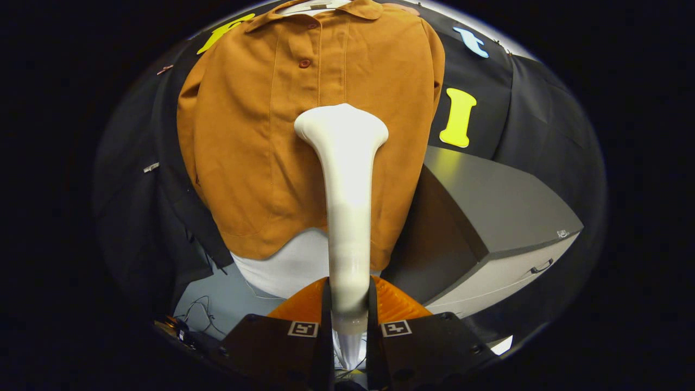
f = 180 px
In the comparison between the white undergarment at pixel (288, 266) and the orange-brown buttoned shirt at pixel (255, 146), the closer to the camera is the orange-brown buttoned shirt.
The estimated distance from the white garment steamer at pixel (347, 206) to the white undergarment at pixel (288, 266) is 11 in.
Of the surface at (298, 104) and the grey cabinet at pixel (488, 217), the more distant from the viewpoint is the surface at (298, 104).
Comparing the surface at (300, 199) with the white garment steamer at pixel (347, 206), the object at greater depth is the surface at (300, 199).
